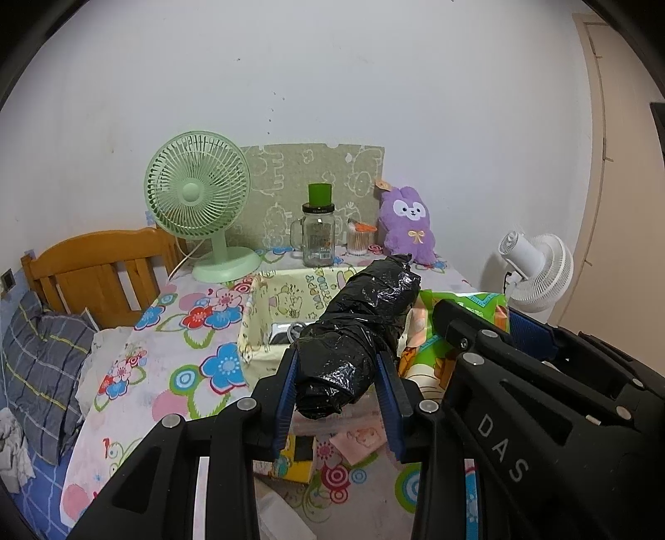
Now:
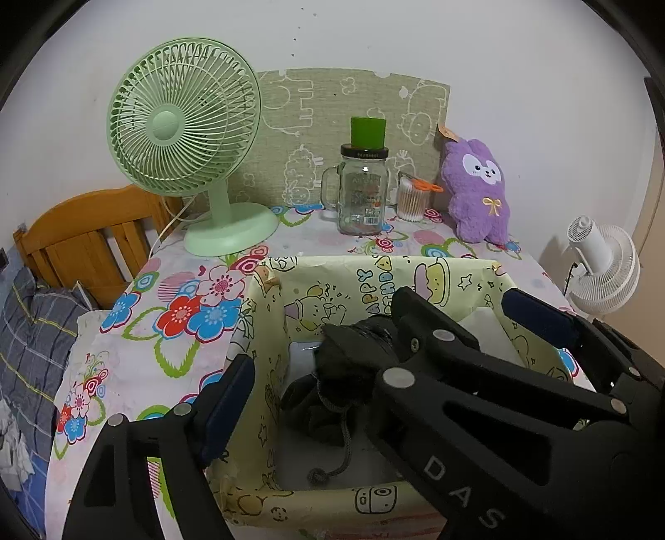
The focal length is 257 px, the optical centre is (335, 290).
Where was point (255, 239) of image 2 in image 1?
[245, 272]
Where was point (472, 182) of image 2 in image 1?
[400, 221]
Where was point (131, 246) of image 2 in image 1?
[141, 279]
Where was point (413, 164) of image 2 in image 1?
[359, 212]
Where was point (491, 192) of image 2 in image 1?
[416, 226]
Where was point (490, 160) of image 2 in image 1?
[417, 201]
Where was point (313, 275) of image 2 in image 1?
[284, 279]
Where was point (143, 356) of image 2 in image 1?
[174, 340]
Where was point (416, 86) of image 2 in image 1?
[358, 151]
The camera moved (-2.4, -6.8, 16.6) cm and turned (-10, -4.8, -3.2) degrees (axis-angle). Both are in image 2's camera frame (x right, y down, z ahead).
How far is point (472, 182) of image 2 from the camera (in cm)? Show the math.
Same point in image 1: (400, 221)
Lens distortion: too large to triangulate
Depth ≈ 37.6 cm
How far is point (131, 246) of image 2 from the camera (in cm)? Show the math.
Same point in image 1: (141, 279)
Lens distortion: too large to triangulate
Depth ≈ 49.0 cm
